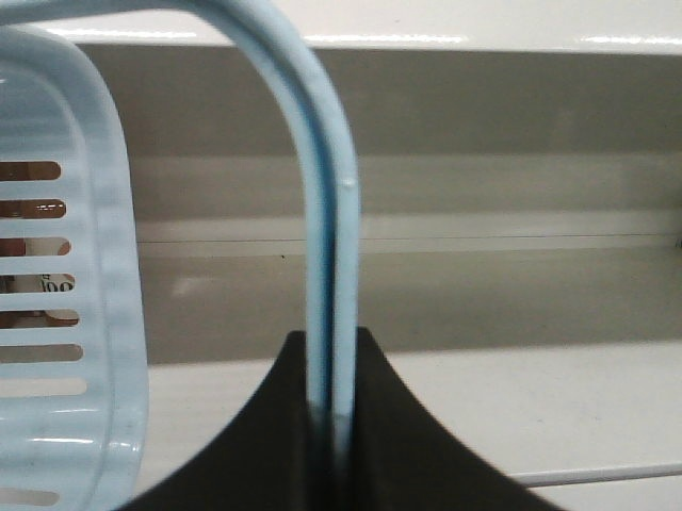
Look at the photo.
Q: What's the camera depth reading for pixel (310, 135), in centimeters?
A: 9.0 cm
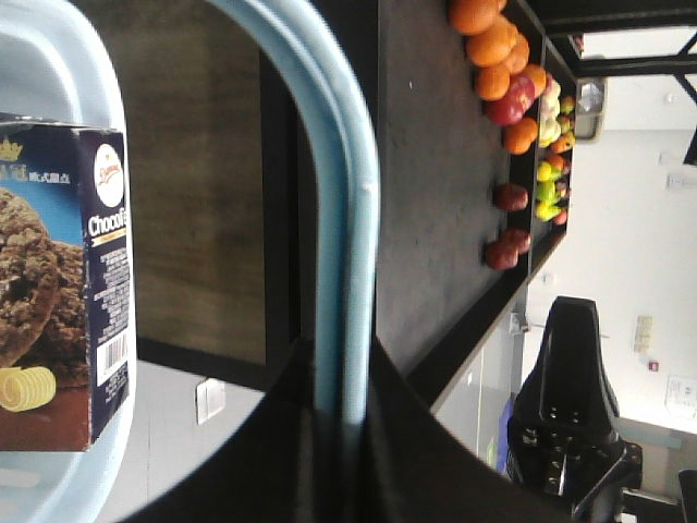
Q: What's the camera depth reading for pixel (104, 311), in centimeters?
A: 21.7 cm
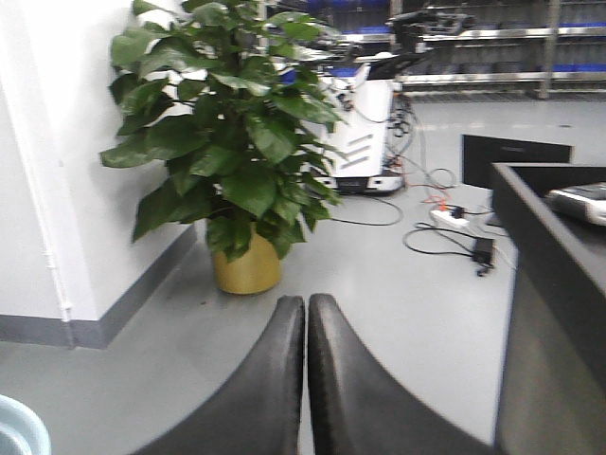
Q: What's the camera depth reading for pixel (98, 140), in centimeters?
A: 159.2 cm
